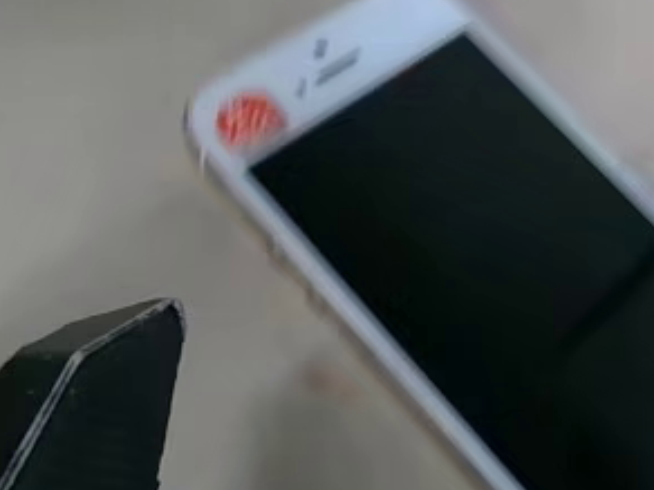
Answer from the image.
Let me know the depth of pixel (348,271). Measure in m. Digits only. Answer: 0.134
Pixel (245,392): more than 0.09 m from the lens or not? Answer: Yep
depth of pixel (285,204)
Measure in m. Digits only. Answer: 0.138
How far is pixel (27,220) away from pixel (334,334) in m? Digits only. Answer: 0.049
Does the gap between the lens and pixel (10,262) exceed 0.3 m? Answer: Nope
What's the distance from my viewpoint to pixel (334,334) in m? Digits only. Answer: 0.132
